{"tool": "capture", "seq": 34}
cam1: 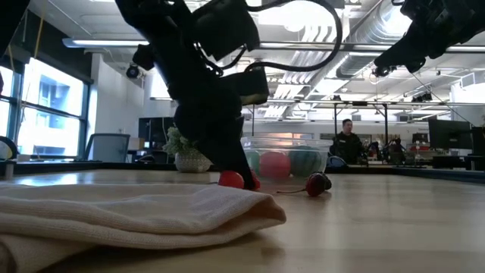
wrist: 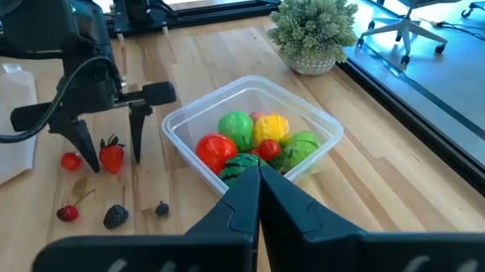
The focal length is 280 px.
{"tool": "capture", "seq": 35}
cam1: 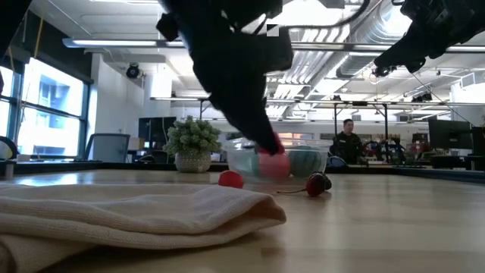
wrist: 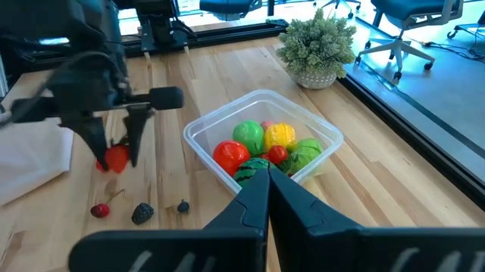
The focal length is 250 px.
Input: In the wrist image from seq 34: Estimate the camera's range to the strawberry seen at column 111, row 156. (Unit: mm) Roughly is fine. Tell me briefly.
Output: 361 mm, roughly.
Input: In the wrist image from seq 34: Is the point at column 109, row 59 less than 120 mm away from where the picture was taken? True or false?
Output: false
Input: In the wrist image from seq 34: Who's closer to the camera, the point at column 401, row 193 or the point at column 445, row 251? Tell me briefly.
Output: the point at column 445, row 251
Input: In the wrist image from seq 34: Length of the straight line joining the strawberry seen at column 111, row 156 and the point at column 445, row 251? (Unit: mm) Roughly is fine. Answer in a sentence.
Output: That's roughly 380 mm.
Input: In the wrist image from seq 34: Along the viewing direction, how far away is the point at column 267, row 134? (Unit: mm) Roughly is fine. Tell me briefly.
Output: Maybe 360 mm.
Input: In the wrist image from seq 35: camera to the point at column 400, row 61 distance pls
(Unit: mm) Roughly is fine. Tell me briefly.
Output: Somewhere near 2484 mm.
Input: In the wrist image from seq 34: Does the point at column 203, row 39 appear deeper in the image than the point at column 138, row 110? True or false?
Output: true
